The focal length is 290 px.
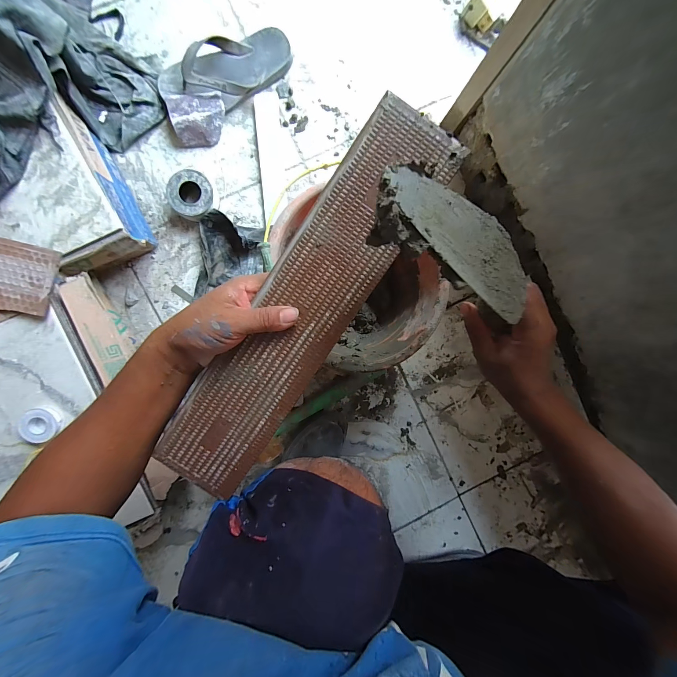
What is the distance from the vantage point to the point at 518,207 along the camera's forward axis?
1.726ft

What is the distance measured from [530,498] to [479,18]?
1.097 meters

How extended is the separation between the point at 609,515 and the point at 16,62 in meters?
0.919

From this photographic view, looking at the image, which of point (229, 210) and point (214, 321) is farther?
point (229, 210)

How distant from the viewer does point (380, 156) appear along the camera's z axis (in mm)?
255

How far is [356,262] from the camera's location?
266 mm

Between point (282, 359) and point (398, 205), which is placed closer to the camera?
point (398, 205)

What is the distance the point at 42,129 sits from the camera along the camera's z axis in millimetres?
453

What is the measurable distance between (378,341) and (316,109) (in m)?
0.498

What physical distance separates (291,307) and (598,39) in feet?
1.506

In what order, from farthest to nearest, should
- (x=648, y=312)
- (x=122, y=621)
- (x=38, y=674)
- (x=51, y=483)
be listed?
(x=648, y=312) → (x=51, y=483) → (x=122, y=621) → (x=38, y=674)

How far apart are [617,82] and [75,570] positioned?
692 mm

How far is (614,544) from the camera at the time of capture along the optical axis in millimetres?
281

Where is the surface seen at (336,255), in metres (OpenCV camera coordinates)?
(-0.002, -0.075, 0.266)

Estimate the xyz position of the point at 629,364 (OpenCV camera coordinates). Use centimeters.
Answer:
(46.1, 4.1, 46.7)

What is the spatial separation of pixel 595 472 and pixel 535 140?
0.461 m

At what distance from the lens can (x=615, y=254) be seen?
41.3cm

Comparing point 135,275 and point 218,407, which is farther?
point 135,275

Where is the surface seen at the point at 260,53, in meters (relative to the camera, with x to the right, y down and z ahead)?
(-0.153, -0.558, 0.578)

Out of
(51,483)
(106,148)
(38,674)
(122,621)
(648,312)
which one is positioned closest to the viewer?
(38,674)

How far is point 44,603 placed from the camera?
7.53 inches

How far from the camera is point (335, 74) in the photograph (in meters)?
0.608

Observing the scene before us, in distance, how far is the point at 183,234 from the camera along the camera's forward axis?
0.595 metres
